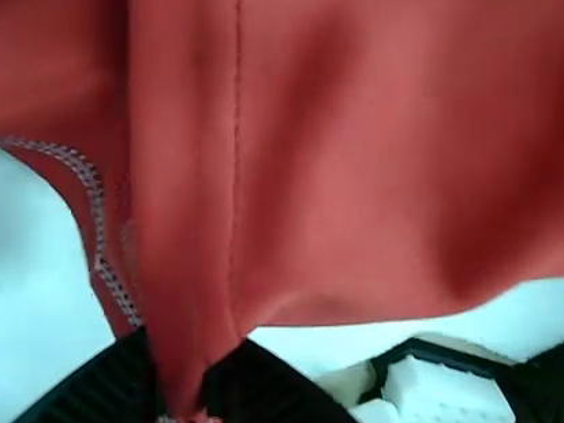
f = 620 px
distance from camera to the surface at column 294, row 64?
Depth: 14.2 centimeters.
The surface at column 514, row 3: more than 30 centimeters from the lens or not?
nope
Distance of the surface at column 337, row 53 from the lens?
Estimated at 14.4 centimeters.
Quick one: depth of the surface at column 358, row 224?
The camera is 16.7 centimeters from the surface at column 358, row 224.
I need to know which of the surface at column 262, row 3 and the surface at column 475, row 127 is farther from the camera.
The surface at column 475, row 127, by depth.
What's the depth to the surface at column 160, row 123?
11.1 centimeters from the camera.
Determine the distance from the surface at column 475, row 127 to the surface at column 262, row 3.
Looks like 6.6 centimeters.
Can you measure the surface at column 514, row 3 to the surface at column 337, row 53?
4.4 centimeters
